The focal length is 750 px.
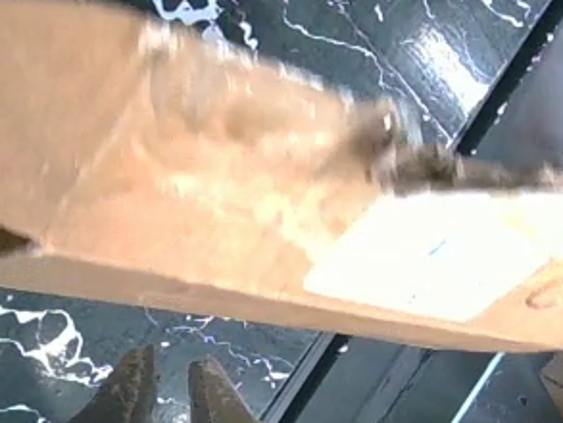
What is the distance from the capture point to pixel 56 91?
5.23 inches

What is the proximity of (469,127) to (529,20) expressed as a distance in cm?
6.8

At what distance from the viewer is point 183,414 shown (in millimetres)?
379

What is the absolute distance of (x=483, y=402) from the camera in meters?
0.514

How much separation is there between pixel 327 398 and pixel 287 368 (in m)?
0.039

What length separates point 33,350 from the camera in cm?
32.3

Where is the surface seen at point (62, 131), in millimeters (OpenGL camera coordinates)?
(-41, 15, -138)

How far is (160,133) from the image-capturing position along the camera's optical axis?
0.462 feet

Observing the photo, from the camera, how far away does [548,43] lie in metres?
0.458

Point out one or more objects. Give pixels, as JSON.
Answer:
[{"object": "express box", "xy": [204, 191]}]

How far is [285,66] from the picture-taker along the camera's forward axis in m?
0.362

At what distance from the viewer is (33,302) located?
316 millimetres

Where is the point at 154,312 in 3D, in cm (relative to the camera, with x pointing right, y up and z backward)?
(-6.1, -4.8, -35.3)
